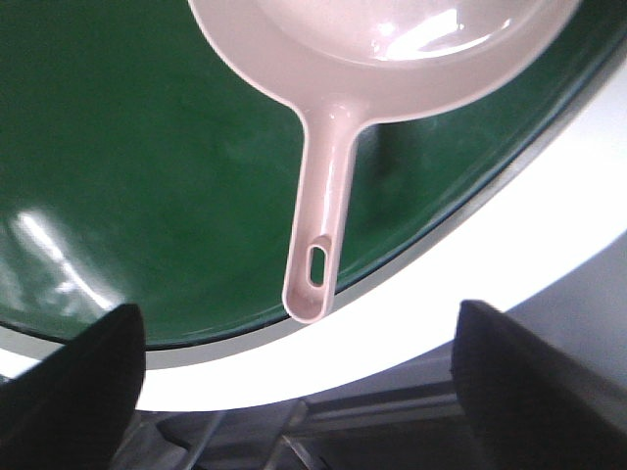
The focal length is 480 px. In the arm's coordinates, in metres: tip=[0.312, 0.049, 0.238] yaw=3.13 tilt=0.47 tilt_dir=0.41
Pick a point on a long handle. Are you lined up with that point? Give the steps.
Long handle: at (323, 196)
Spot straight below the gripper: (430, 120)
Gap right in the image ~ -0.049 m
Gap up in the image ~ -0.050 m
Image right, in the arm's axes = (cos(yaw), sin(yaw)) = (cos(3.13), sin(3.13)) = (-1.000, 0.012)
Image up, in the arm's axes = (-sin(yaw), cos(yaw)) = (-0.012, -1.000)
Move = gap right * image right + gap up * image up = -0.049 * (-1.000, 0.012) + (-0.050) * (-0.012, -1.000) = (0.050, 0.049) m
New position = tip + move = (0.312, 0.049) + (0.050, 0.049) = (0.362, 0.098) m
Distance to move = sqrt(0.050**2 + 0.049**2) = 0.070 m
Lined up (within 0.02 m)? 0.070 >= 0.02, so no
